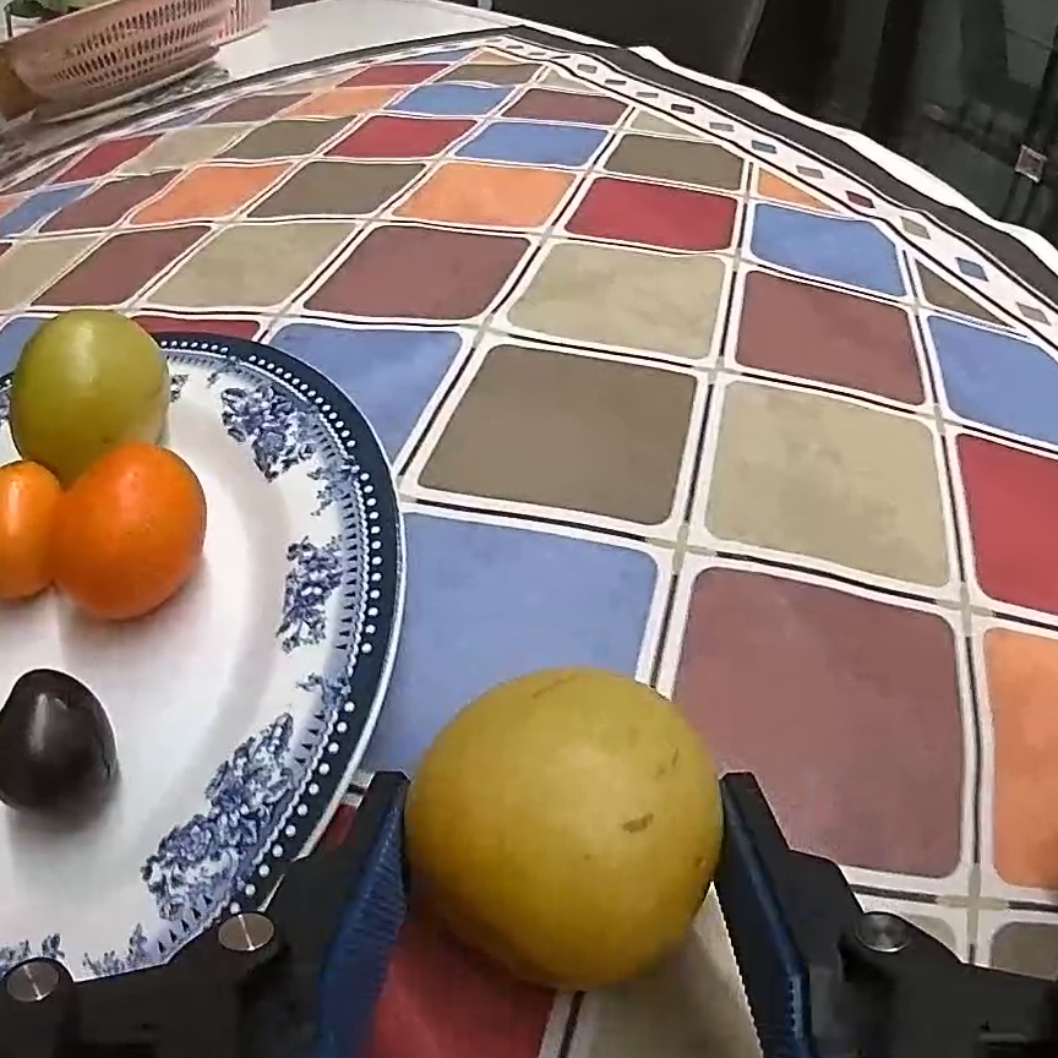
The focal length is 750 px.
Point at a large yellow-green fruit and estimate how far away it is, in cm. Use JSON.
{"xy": [567, 803], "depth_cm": 9.2}
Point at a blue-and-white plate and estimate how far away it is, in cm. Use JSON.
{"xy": [240, 698], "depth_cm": 14.5}
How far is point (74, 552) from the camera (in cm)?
13.9
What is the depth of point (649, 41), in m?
0.54
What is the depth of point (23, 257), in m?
0.29
